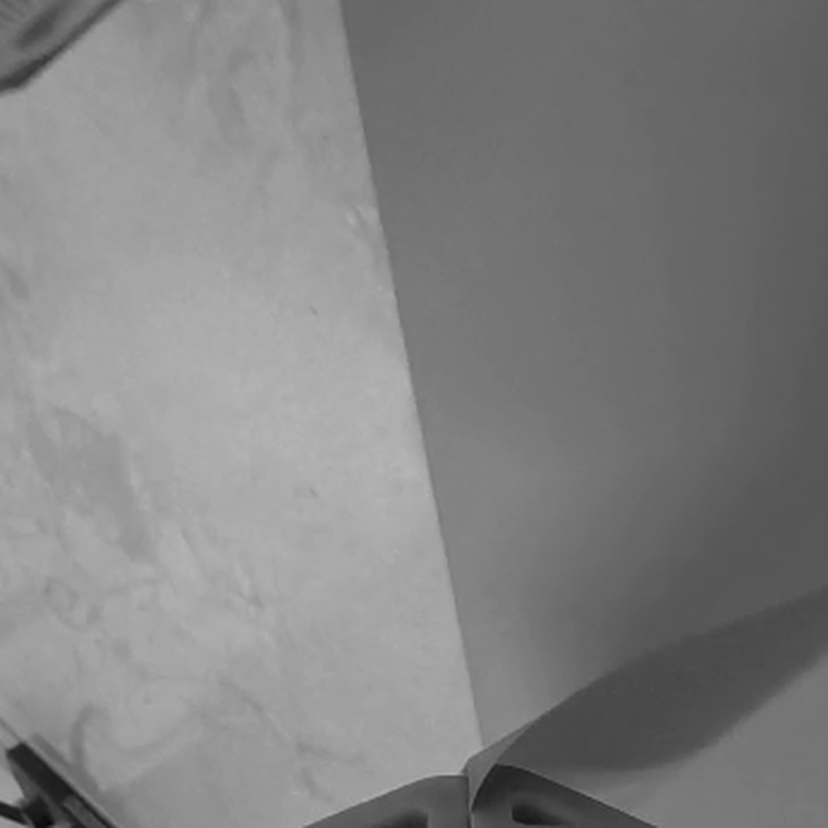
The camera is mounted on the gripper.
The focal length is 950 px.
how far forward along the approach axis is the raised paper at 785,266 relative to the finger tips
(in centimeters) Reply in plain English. Roughly 2.0 centimeters.
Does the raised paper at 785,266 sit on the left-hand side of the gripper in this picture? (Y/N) N
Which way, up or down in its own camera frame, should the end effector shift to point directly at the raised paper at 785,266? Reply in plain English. Looks like up.
